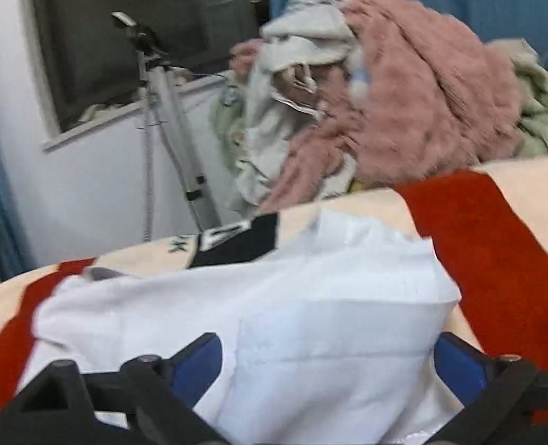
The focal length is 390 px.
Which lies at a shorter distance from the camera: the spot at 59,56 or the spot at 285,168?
The spot at 285,168

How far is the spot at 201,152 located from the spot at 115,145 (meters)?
About 0.42 meters

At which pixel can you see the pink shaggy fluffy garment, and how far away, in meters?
423,97, 0.78 meters

